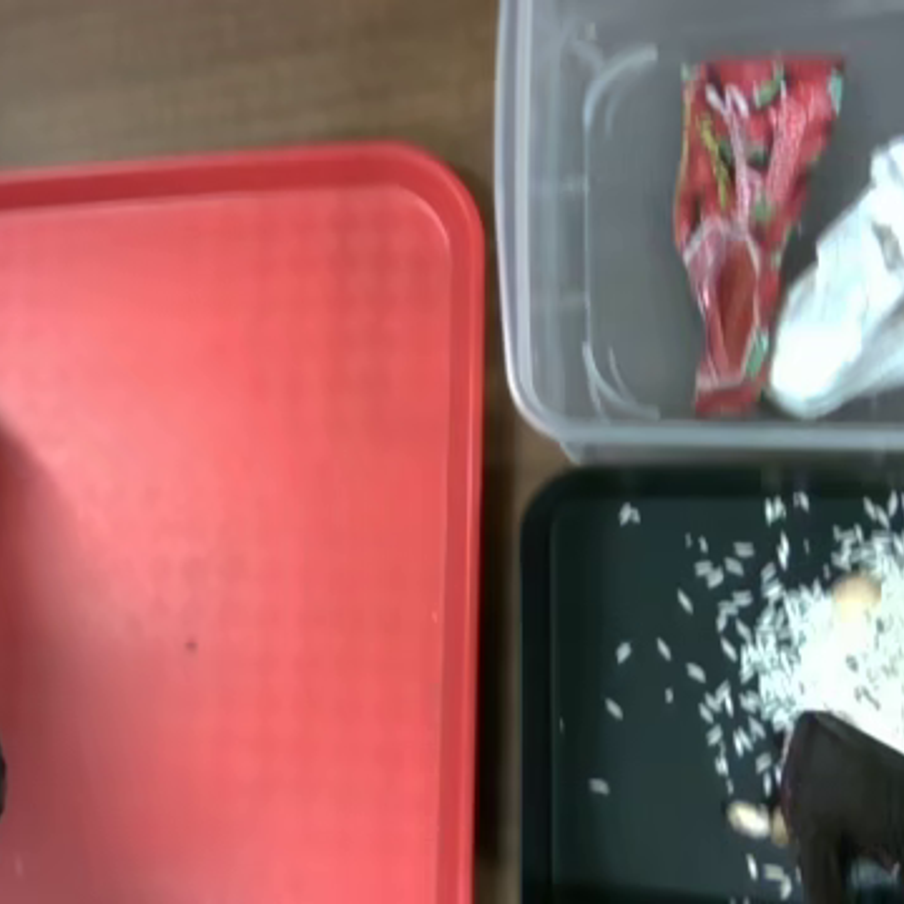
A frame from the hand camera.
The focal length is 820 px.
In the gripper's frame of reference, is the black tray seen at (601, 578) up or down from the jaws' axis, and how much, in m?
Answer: For the arm to point straight at the black tray seen at (601, 578), its up/down shift in the gripper frame is 0.103 m down.
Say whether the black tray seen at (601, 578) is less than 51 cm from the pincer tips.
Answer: Yep.
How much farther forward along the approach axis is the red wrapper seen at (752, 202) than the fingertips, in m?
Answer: 0.235 m forward.
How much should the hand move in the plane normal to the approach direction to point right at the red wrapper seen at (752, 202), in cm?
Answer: Go 13.0 cm to the right and 3.1 cm up.
